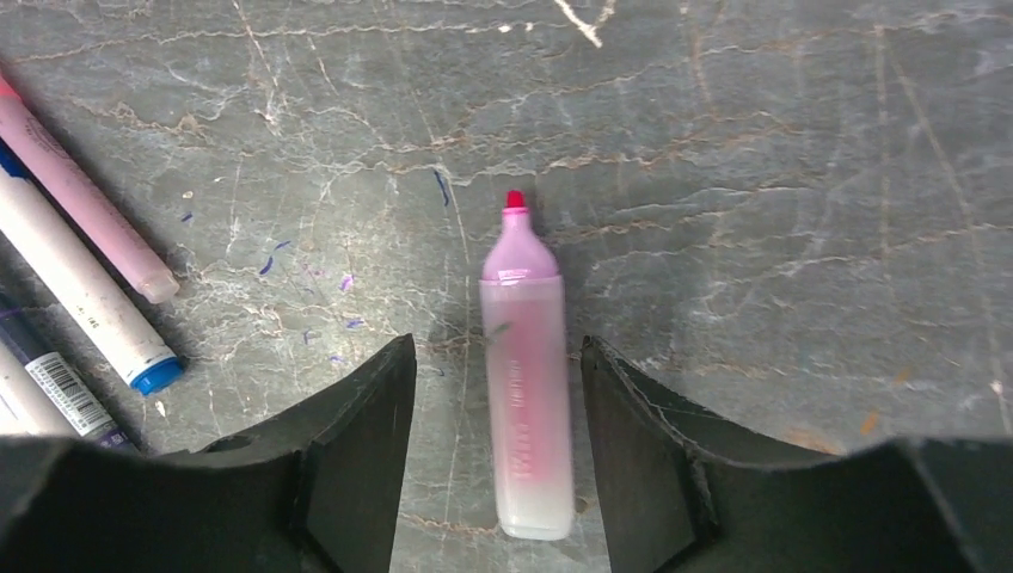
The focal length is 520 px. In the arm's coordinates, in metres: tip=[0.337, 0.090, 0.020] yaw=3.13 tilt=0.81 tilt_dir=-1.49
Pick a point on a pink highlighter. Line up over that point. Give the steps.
Pink highlighter: pixel (522, 281)
Where the gripper would land: (498, 346)
Error right in the image ≈ 0.007 m
Error up in the image ≈ 0.019 m
Image right, in the arm's axes = (cos(yaw), sin(yaw)) = (cos(3.13), sin(3.13)) = (-1.000, 0.012)
Image up, in the arm's axes = (-sin(yaw), cos(yaw)) = (-0.012, -1.000)
Move = error right * image right + error up * image up = 0.007 * (-1.000, 0.012) + 0.019 * (-0.012, -1.000) = (-0.007, -0.019) m
Goal = tip + move = (0.337, 0.090) + (-0.007, -0.019) = (0.330, 0.071) m
Distance to move = sqrt((-0.007)^2 + (-0.019)^2) = 0.02025 m
Lined up already (within 0.02 m)? 0.02025 >= 0.02, so no
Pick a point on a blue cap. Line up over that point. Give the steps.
Blue cap: pixel (163, 373)
Where the gripper would land: (498, 346)
Error right in the image ≈ -0.110 m
Error up in the image ≈ -0.011 m
Image right, in the arm's axes = (cos(yaw), sin(yaw)) = (cos(3.13), sin(3.13)) = (-1.000, 0.012)
Image up, in the arm's axes = (-sin(yaw), cos(yaw)) = (-0.012, -1.000)
Move = error right * image right + error up * image up = -0.110 * (-1.000, 0.012) + (-0.011) * (-0.012, -1.000) = (0.110, 0.010) m
Goal = tip + move = (0.337, 0.090) + (0.110, 0.010) = (0.447, 0.100) m
Distance to move = sqrt(0.110^2 + 0.010^2) = 0.110 m
Lined up already (within 0.02 m)? 0.110 >= 0.02, so no
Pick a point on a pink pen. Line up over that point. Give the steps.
Pink pen: pixel (26, 136)
Where the gripper would land: (498, 346)
Error right in the image ≈ -0.152 m
Error up in the image ≈ 0.064 m
Image right, in the arm's axes = (cos(yaw), sin(yaw)) = (cos(3.13), sin(3.13)) = (-1.000, 0.012)
Image up, in the arm's axes = (-sin(yaw), cos(yaw)) = (-0.012, -1.000)
Move = error right * image right + error up * image up = -0.152 * (-1.000, 0.012) + 0.064 * (-0.012, -1.000) = (0.151, -0.066) m
Goal = tip + move = (0.337, 0.090) + (0.151, -0.066) = (0.488, 0.024) m
Distance to move = sqrt(0.151^2 + (-0.066)^2) = 0.165 m
Lined up already (within 0.02 m)? 0.165 >= 0.02, so no
